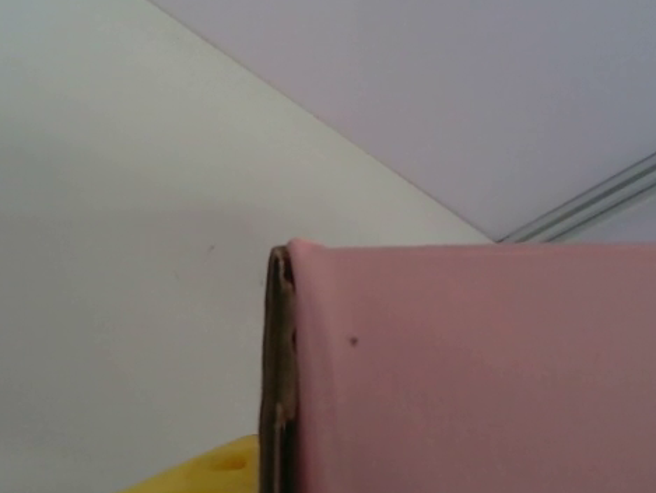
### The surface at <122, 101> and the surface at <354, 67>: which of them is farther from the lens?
The surface at <354, 67>.

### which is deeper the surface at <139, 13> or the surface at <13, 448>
The surface at <139, 13>.

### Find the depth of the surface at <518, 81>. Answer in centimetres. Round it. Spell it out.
Fifty-eight centimetres.

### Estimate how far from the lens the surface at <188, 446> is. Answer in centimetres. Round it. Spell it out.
Twenty-four centimetres.

